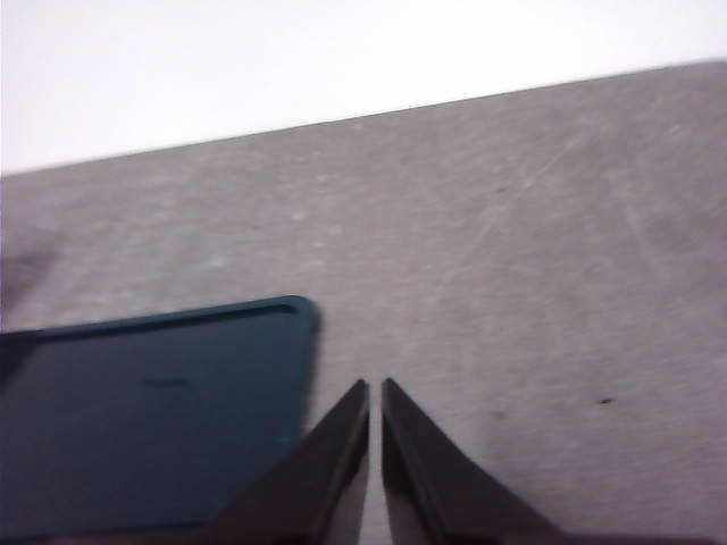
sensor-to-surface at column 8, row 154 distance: 70.7 centimetres.
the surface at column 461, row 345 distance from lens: 30.8 centimetres.
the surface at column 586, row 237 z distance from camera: 37.6 centimetres.
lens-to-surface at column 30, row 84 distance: 65.4 centimetres.
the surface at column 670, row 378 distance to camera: 26.5 centimetres.
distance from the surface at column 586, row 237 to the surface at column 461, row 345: 14.1 centimetres.
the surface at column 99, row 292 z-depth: 42.5 centimetres.
